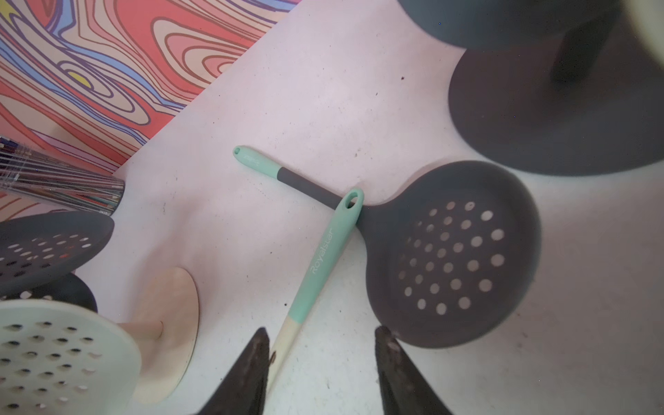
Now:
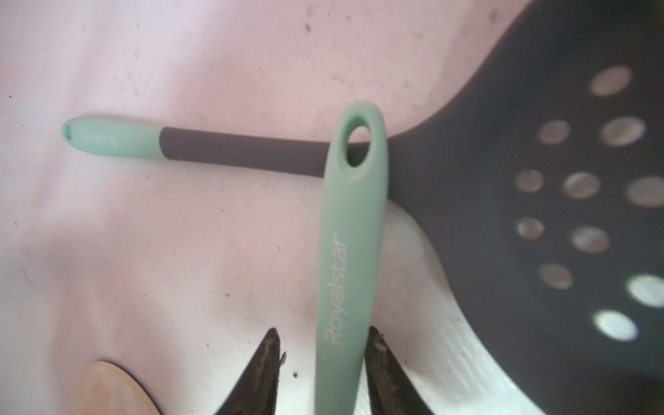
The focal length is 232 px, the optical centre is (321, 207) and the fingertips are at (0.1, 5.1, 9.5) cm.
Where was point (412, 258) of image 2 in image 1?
[362, 259]
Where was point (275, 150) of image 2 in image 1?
[323, 194]
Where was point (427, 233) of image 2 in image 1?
[366, 248]
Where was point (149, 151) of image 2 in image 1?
[270, 173]
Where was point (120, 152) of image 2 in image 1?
[257, 168]
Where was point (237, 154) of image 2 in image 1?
[307, 189]
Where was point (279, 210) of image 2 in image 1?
[314, 220]
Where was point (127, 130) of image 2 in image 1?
[266, 161]
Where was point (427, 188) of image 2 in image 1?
[374, 230]
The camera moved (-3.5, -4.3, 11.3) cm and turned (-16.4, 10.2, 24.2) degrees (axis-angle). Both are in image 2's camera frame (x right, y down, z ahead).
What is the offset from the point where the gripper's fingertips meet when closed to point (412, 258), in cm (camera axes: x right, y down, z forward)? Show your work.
In image 1: (362, 259)
Lens distortion: small
Without the rotation = (362, 259) rotated by (16.4, -10.2, -24.2) degrees = (324, 181)
Shift in x = 324 - 412 = -88 px
Pixels from centre = 324 - 321 = 3 px
Depth = (focal length * move right - pixels from centre * move ahead) / shift = (232 * (-3.5) - 3 * 11.3) / (-88) = (-812 - 33.9) / (-88) = -845.9 / (-88) = 9.6 cm
Right of the camera = (x - centre x) * depth / focal length = (412 - 321) * 9.6 / 232 = 3.8 cm
Down from the camera = (y - centre y) * depth / focal length = (258 - 207) * 9.6 / 232 = 2.1 cm
Offset = (right, down, depth) - fingertips = (3.8, 2.1, 9.6) - (0.1, 5.1, 9.5) = (3.7, -3.0, 0.1) cm
Would closing now pinch that exact spot? no
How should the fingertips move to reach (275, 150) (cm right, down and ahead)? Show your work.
In image 1: (323, 194)
Lens distortion: small, but non-square pixels can throw off triangulation
Depth ≈ 10.3 cm
Right of the camera ≈ -2.0 cm
Down from the camera ≈ -2.3 cm
Offset = (right, down, depth) - fingertips = (-2.0, -2.3, 10.3) - (0.1, 5.1, 9.5) = (-2.1, -7.4, 0.8) cm
Would closing now pinch that exact spot? no
